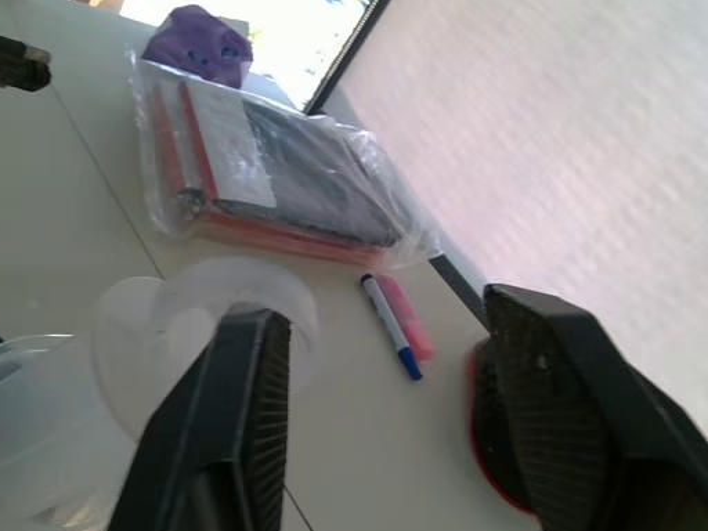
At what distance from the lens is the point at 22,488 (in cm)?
12.7

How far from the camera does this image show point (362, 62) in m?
1.041

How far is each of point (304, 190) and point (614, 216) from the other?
1.541 feet

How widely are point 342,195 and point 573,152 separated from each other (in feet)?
1.355

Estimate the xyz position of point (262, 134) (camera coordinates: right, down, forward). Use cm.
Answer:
(-9.0, -12.8, 53.2)

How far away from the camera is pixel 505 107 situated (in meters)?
0.858

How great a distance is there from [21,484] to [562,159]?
806 mm

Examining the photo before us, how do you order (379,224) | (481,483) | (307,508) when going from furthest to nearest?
(379,224), (481,483), (307,508)

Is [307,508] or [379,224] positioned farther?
[379,224]

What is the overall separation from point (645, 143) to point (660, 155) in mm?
26

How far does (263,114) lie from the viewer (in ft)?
1.824

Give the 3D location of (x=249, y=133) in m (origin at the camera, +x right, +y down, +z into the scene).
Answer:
(-0.100, -0.126, 0.520)

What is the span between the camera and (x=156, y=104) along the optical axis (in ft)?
1.667

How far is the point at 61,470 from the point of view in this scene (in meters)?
0.129

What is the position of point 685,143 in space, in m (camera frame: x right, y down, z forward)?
(0.417, -0.154, 0.707)

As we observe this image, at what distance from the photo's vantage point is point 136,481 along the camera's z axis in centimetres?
5.9

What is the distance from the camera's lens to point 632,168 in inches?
29.40

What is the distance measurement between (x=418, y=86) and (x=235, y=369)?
959mm

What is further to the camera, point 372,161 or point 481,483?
point 372,161

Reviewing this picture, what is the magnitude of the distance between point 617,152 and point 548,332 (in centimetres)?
77.4

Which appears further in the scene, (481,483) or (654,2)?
(654,2)

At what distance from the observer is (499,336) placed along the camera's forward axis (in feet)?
0.316

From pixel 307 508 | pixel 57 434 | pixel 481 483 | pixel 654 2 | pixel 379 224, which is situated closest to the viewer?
pixel 57 434
